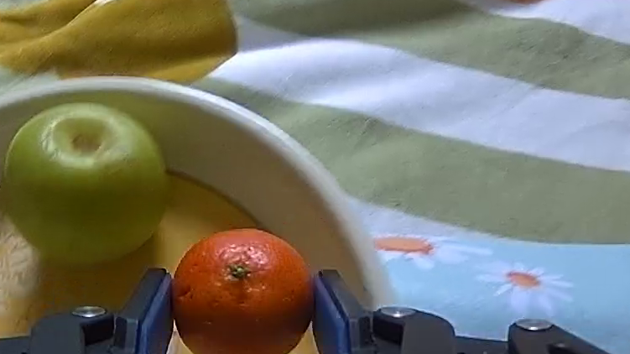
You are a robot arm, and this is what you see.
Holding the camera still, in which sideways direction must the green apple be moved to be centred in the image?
Right
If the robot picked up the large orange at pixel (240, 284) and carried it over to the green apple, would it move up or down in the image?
Up
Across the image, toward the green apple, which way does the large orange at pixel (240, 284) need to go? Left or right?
Left
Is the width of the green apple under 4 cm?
No
